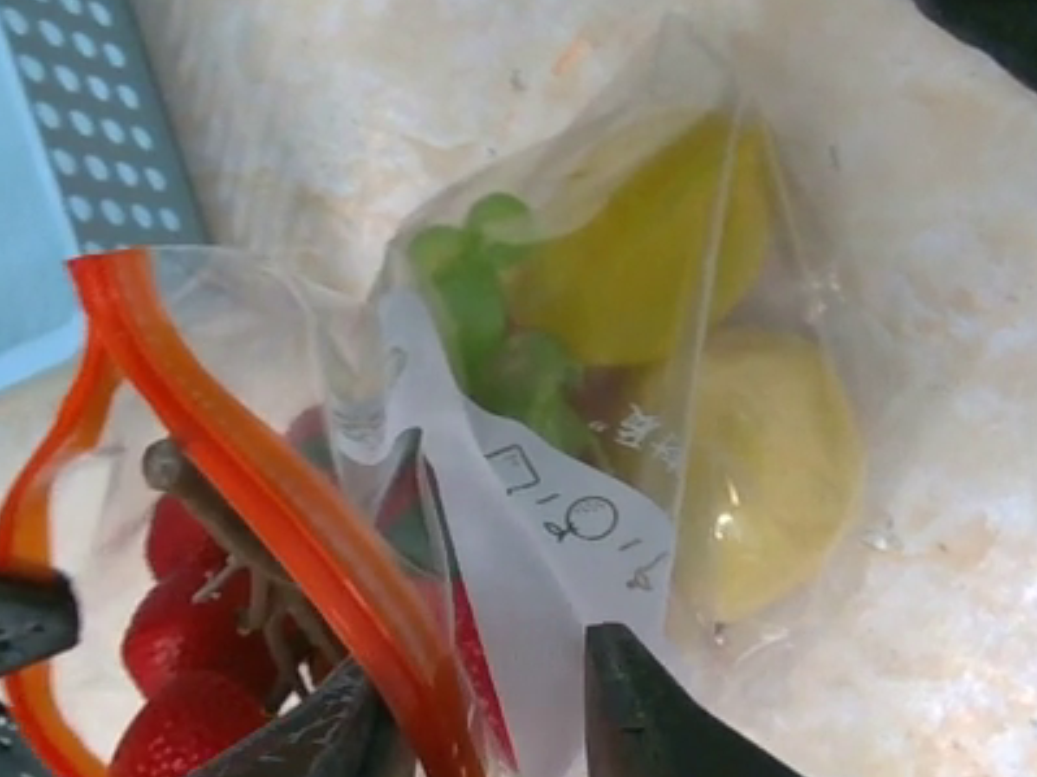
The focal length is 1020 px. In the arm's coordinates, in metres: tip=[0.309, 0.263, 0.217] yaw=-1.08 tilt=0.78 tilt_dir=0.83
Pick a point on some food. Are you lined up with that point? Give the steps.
Food: at (775, 458)
Going straight down, the gripper lands at: (699, 462)
Error right in the image ≈ 0.027 m
Error up in the image ≈ 0.007 m
Image right, in the arm's axes = (cos(yaw), sin(yaw)) = (cos(-1.08), sin(-1.08)) = (0.471, -0.882)
Image up, in the arm's axes = (-sin(yaw), cos(yaw)) = (0.882, 0.471)
Move = error right * image right + error up * image up = 0.027 * (0.471, -0.882) + 0.007 * (0.882, 0.471) = (0.019, -0.021) m
New position = tip + move = (0.309, 0.263) + (0.019, -0.021) = (0.328, 0.242) m
Length of the move = sqrt(0.019^2 + (-0.021)^2) = 0.028 m
Lined up (within 0.02 m)? 0.028 >= 0.02, so no
